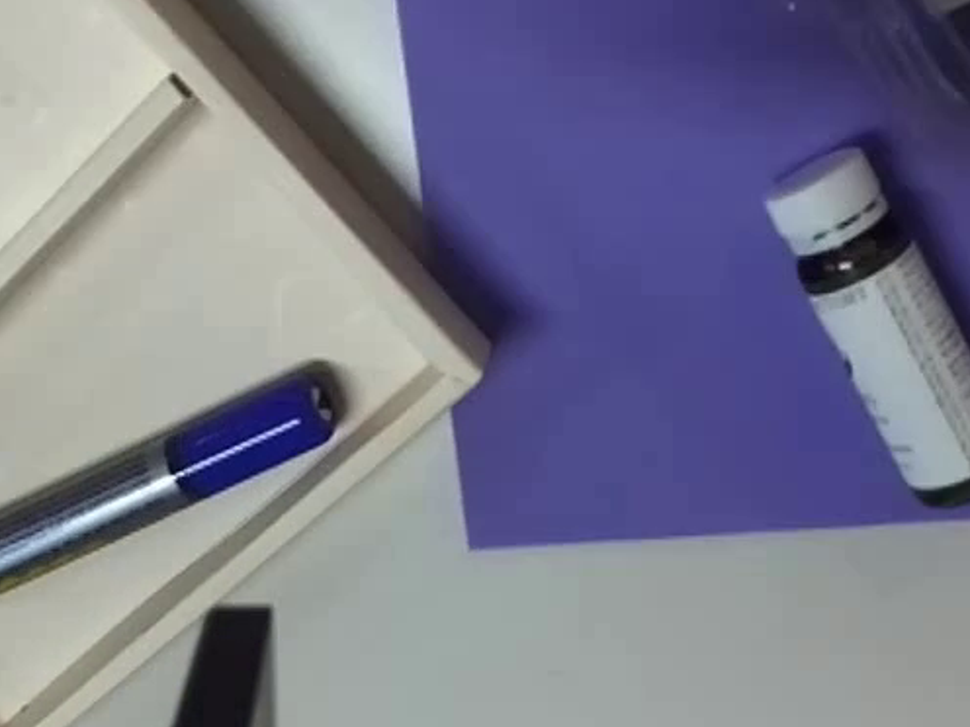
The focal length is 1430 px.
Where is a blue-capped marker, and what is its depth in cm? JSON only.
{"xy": [264, 427], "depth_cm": 33.4}
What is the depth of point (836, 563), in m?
0.35
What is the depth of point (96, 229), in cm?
33.8
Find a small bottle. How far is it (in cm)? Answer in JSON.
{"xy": [865, 270], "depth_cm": 29.3}
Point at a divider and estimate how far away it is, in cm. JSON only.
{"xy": [169, 94], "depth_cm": 30.0}
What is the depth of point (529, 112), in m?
0.31
